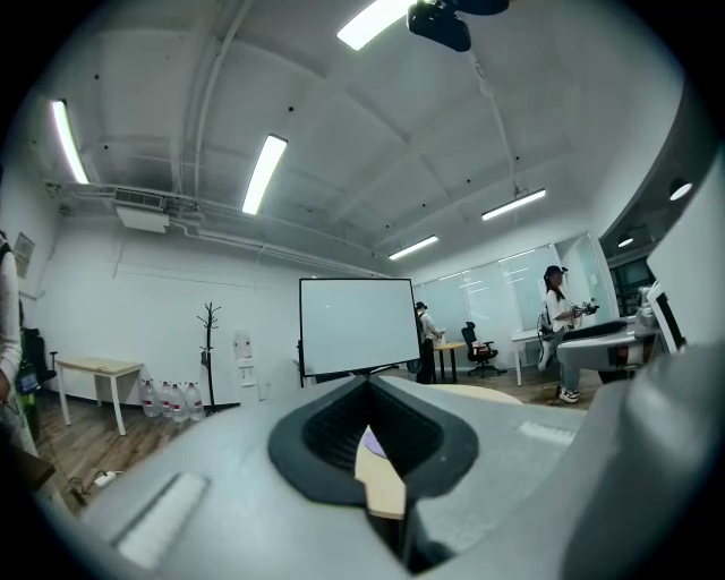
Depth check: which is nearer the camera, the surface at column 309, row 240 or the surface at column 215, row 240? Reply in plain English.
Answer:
The surface at column 215, row 240 is closer to the camera.
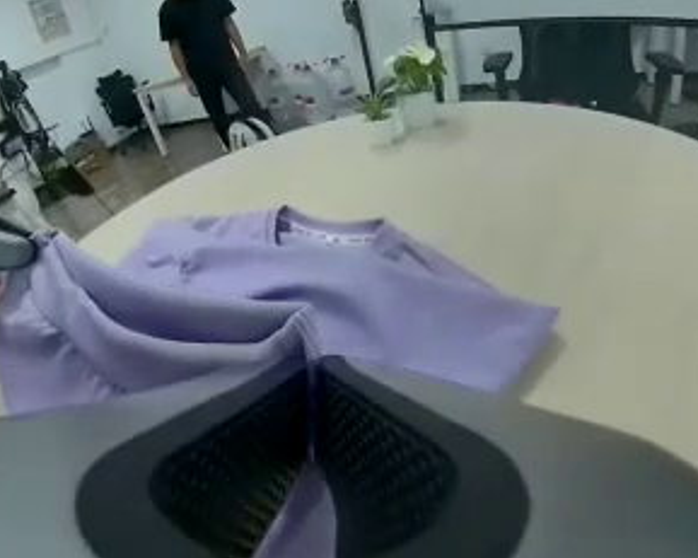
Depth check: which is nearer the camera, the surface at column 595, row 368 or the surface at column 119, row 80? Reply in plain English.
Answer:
The surface at column 595, row 368 is closer to the camera.
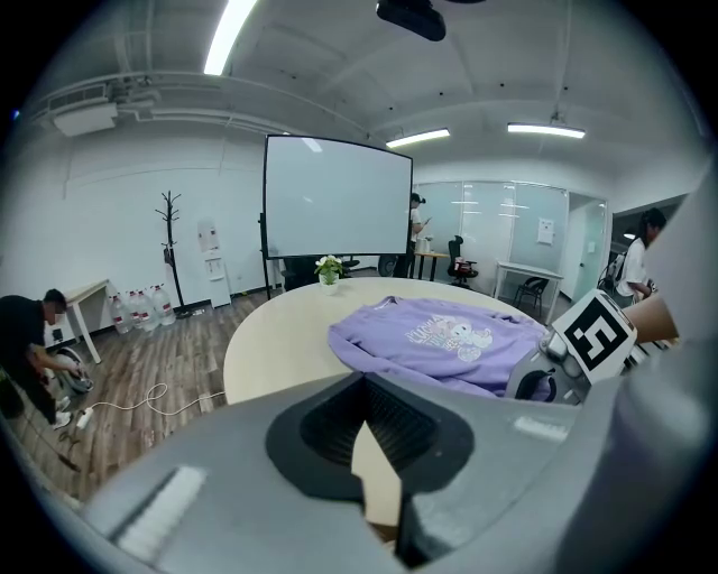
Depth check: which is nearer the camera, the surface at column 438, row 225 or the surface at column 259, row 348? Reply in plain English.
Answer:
The surface at column 259, row 348 is closer to the camera.
